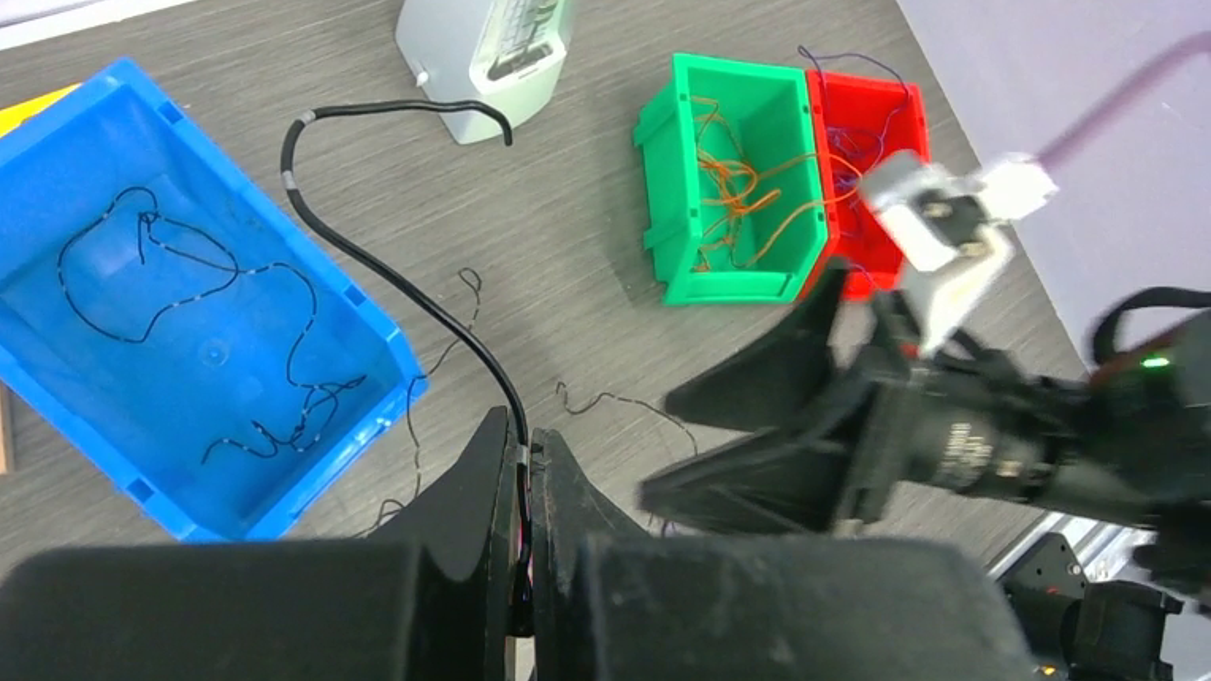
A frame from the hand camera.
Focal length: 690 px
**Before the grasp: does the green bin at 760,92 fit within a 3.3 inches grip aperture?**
No

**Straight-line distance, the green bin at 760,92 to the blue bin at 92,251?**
Approx. 19.7 inches

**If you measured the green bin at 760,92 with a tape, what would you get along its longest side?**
Approx. 7.4 inches

